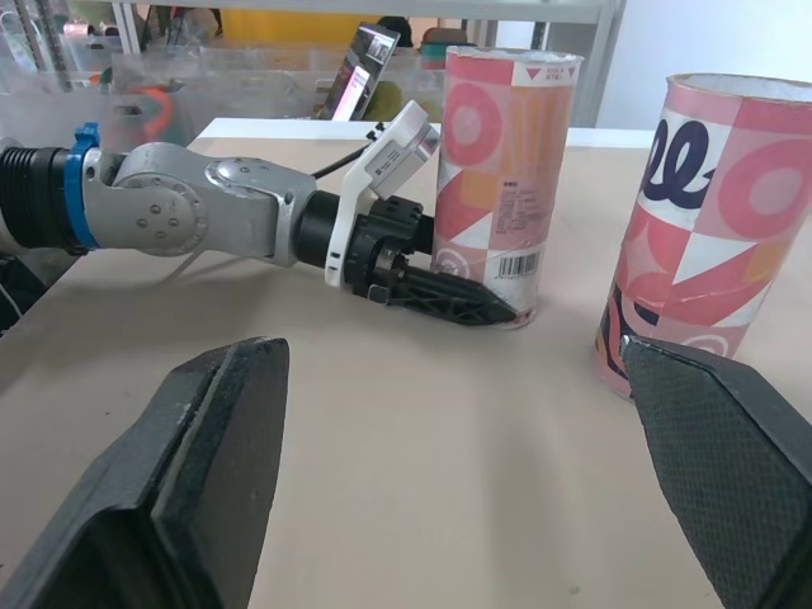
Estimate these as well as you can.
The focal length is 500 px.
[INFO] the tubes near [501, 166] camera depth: 24.6cm
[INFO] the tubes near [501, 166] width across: 6.2cm
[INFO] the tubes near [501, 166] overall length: 11.7cm
